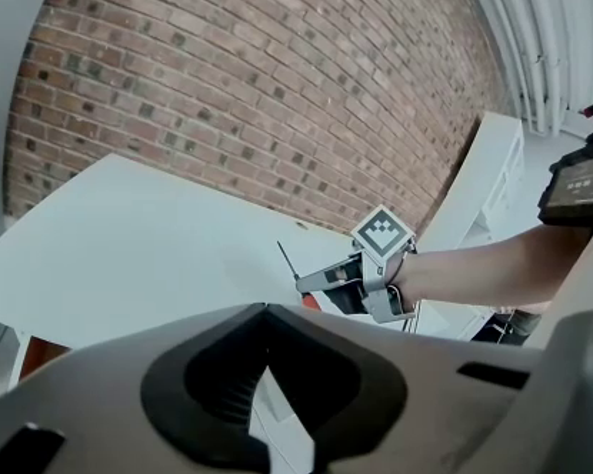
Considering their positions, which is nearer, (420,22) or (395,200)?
(420,22)

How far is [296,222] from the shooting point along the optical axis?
2.985ft

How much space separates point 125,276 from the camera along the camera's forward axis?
0.253 meters

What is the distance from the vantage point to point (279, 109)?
0.664 meters

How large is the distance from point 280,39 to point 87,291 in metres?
0.820

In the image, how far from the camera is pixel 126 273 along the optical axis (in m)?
0.259

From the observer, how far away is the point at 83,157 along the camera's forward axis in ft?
1.499

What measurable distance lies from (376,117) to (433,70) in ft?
1.618

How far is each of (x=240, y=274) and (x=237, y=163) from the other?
0.453 meters

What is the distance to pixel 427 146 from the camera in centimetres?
111.3

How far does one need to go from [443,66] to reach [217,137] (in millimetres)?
1259

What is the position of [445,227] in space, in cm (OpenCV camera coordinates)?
(100.0, -3.4, 134.6)

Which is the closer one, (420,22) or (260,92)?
(260,92)

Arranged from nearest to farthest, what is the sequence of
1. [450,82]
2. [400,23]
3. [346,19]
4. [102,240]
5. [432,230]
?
[102,240], [346,19], [400,23], [450,82], [432,230]

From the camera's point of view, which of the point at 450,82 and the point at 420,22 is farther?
the point at 450,82

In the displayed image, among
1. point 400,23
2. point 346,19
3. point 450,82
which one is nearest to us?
point 346,19

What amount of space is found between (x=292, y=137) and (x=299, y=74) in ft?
0.753

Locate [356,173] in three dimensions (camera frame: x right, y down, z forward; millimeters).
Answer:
(286, -291, 977)

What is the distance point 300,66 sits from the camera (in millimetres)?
605

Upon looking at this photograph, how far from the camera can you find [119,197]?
372 mm

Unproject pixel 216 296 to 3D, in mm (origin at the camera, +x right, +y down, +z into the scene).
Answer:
(-128, 100, 337)

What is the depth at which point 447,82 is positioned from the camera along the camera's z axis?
36.59 inches

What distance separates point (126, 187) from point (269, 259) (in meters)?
0.398
